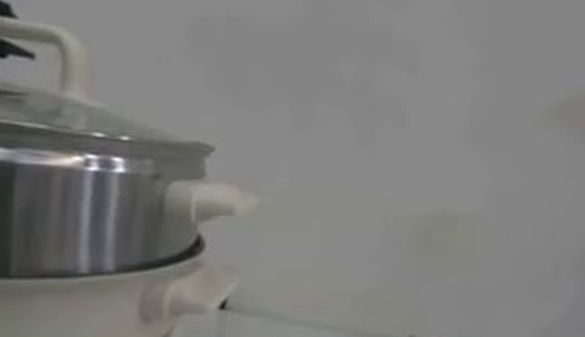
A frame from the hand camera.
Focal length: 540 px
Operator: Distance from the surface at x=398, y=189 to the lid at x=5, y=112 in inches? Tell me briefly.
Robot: 19.4 inches
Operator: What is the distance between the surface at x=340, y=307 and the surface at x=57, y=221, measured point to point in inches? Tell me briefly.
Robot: My estimate is 19.3 inches.
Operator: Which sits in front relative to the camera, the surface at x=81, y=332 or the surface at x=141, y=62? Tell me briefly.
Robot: It looks like the surface at x=81, y=332 is nearer.
